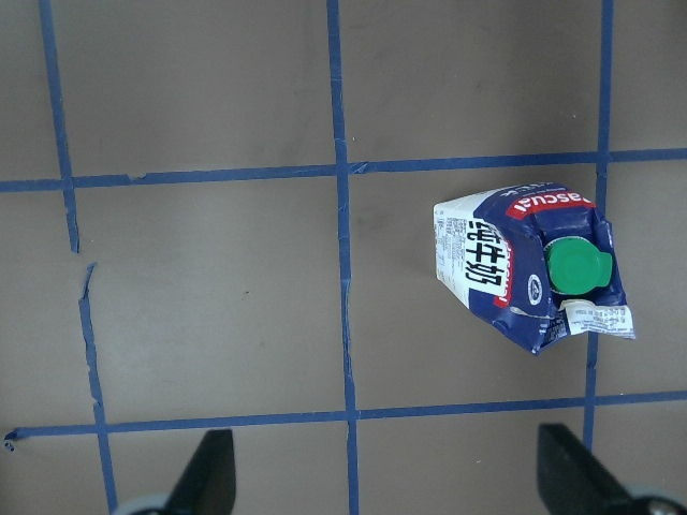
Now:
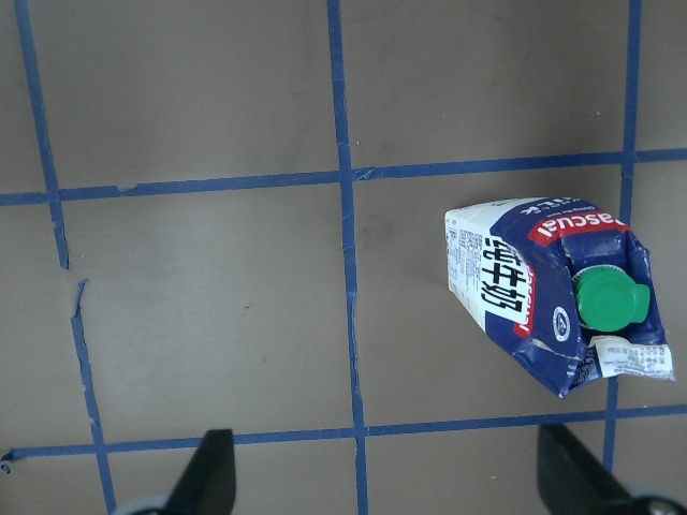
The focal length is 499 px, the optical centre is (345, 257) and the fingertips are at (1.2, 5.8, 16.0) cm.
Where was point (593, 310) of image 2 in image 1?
[563, 276]
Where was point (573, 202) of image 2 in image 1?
[547, 185]
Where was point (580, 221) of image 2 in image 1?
[551, 199]
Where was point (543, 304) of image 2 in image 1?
[519, 274]
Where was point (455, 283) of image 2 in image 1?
[442, 270]
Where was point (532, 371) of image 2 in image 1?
[510, 335]
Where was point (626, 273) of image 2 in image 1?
[591, 243]
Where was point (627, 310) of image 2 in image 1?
[592, 275]
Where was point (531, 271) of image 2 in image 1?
[509, 247]
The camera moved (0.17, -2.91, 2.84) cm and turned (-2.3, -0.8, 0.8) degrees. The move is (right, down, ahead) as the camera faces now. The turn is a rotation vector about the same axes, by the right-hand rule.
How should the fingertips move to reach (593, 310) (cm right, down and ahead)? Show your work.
Same point in image 1: (563, 276)
Lens distortion: small
Without the rotation = (563, 276) rotated by (2.3, 0.8, -0.8) degrees = (571, 253)
Parallax in y = 253 - 310 = -57 px
Pixels from centre = 253 - 257 = -4 px
Depth = (focal length * move down - pixels from centre * move ahead) / parallax = (499 * (-2.91) - (-4) * 2.84) / (-57) = (-1452.09 - (-11.36)) / (-57) = -1440.73 / (-57) = 25.3 cm
Right of the camera = (x - centre x) * depth / focal length = (593 - 345) * 25.3 / 499 = 12.6 cm
Down from the camera = (y - centre y) * depth / focal length = (310 - 257) * 25.3 / 499 = 2.7 cm
From the fingertips = (right, down, depth) - fingertips = (12.6, 2.7, 25.3) - (1.2, 5.8, 16.0) = (11.4, -3.1, 9.3) cm
Between the fingers? no
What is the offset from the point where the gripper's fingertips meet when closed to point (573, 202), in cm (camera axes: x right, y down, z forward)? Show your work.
Same point in image 1: (547, 185)
Lens distortion: small
Without the rotation = (547, 185) rotated by (2.3, 0.8, -0.8) degrees = (555, 161)
Parallax in y = 161 - 202 = -41 px
Pixels from centre = 161 - 257 = -96 px
Depth = (focal length * move down - pixels from centre * move ahead) / parallax = (499 * (-2.91) - (-96) * 2.84) / (-41) = (-1452.09 - (-272.64)) / (-41) = -1179.45 / (-41) = 28.8 cm
Right of the camera = (x - centre x) * depth / focal length = (573 - 345) * 28.8 / 499 = 13.2 cm
Down from the camera = (y - centre y) * depth / focal length = (202 - 257) * 28.8 / 499 = -3.2 cm
From the fingertips = (right, down, depth) - fingertips = (13.2, -3.2, 28.8) - (1.2, 5.8, 16.0) = (12.0, -9.0, 12.8) cm
Between the fingers? no
